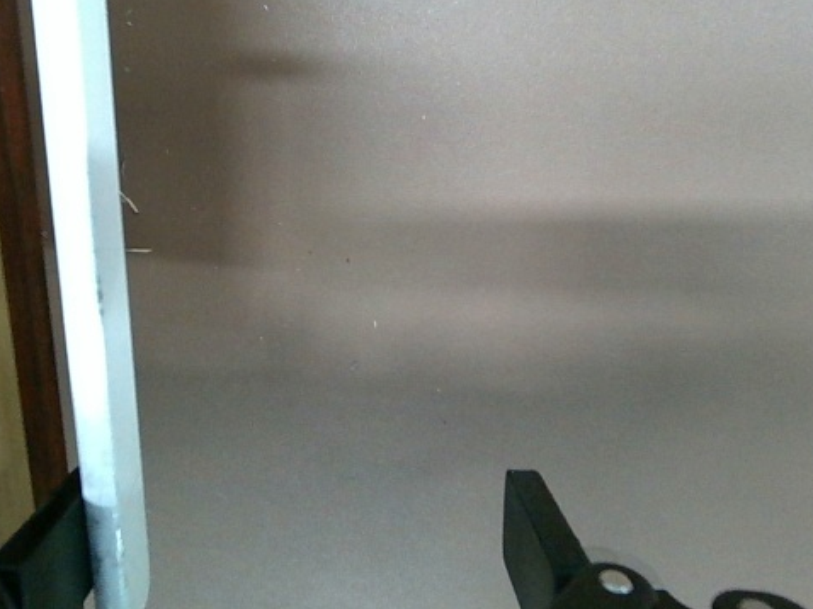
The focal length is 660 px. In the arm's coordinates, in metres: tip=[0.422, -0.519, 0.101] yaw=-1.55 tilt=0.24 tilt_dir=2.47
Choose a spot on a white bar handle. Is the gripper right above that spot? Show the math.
White bar handle: pixel (85, 245)
Spot straight below the gripper: (370, 315)
Gap right in the image ≈ -0.034 m
Gap up in the image ≈ 0.071 m
Image right, in the arm's axes = (cos(yaw), sin(yaw)) = (cos(-1.55), sin(-1.55)) = (0.021, -1.000)
Image up, in the arm's axes = (-sin(yaw), cos(yaw)) = (1.000, 0.021)
Move = gap right · image right + gap up · image up = -0.034 · (0.021, -1.000) + 0.071 · (1.000, 0.021) = (0.070, 0.035) m
Target = tip + move = (0.422, -0.519) + (0.070, 0.035) = (0.492, -0.484) m
Length of the move = √(0.070² + 0.035²) = 0.078 m
Lined up (within 0.02 m)? 0.078 ≥ 0.02, so no
